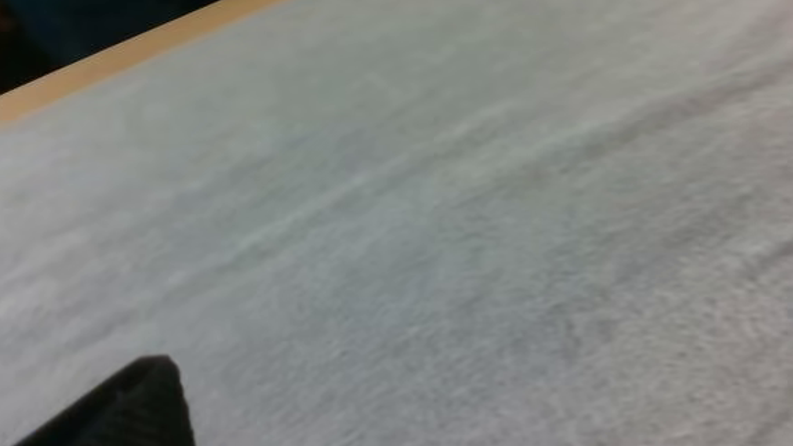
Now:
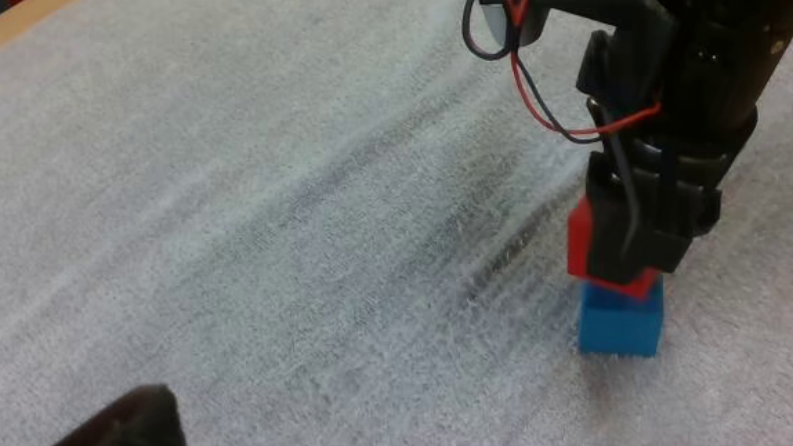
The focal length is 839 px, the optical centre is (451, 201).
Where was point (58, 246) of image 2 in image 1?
[360, 150]
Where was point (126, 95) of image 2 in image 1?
[442, 31]
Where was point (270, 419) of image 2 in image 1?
[518, 345]
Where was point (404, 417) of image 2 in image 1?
[653, 379]
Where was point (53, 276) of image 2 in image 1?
[351, 175]
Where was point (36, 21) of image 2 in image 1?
out of view
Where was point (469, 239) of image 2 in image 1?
[757, 220]
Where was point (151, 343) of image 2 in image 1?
[423, 250]
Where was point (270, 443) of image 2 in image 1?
[515, 368]
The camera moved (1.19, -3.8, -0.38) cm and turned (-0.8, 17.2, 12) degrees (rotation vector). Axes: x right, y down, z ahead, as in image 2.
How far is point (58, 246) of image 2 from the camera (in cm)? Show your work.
Match in image 1: (360, 150)
Lens distortion: small
Without the rotation = (360, 150) rotated by (0.8, -17.2, -12) degrees = (79, 183)
Disparity in y = 183 − 246 = -63 px
Pixels from centre = 183 − 201 = -18 px
Depth = (focal length × move down − pixels from centre × move ahead) ÷ disparity = (839 × (-3.8) − (-18) × (-0.38)) ÷ (-63) = (-3188.2 − 6.84) ÷ (-63) = -3195.04 ÷ (-63) = 50.7 cm
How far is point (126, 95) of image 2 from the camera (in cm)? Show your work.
Match in image 1: (442, 31)
Lens distortion: small
Without the rotation = (442, 31) rotated by (0.8, -17.2, -12) degrees = (143, 42)
Disparity in y = 42 − 95 = -53 px
Pixels from centre = 42 − 201 = -159 px
Depth = (focal length × move down − pixels from centre × move ahead) ÷ disparity = (839 × (-3.8) − (-159) × (-0.38)) ÷ (-53) = (-3188.2 − 60.42) ÷ (-53) = -3248.62 ÷ (-53) = 61.3 cm
